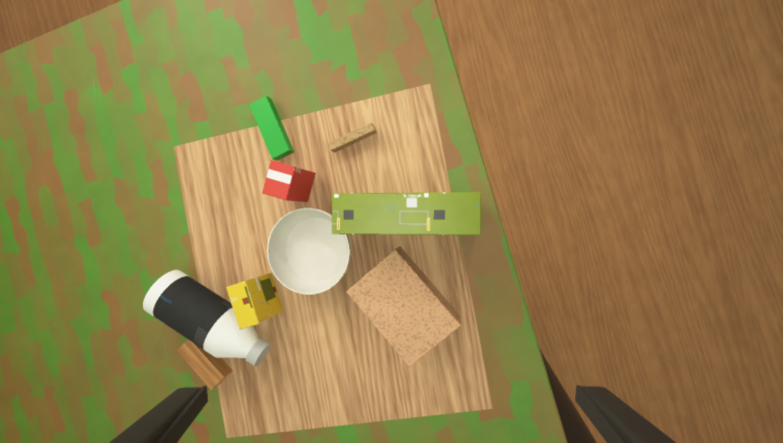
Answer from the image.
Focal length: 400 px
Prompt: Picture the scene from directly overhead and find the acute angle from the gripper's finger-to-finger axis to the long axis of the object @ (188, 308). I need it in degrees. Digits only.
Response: 29

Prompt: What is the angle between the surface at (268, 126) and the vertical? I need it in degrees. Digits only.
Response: 90

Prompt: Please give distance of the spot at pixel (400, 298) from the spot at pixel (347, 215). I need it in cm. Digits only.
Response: 11

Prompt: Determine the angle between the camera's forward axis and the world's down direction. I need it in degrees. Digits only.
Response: 9

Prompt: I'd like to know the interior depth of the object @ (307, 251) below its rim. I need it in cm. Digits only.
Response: 3

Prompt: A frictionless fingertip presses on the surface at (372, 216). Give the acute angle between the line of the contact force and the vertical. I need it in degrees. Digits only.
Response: 0

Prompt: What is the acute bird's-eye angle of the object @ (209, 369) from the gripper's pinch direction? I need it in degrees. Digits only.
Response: 45

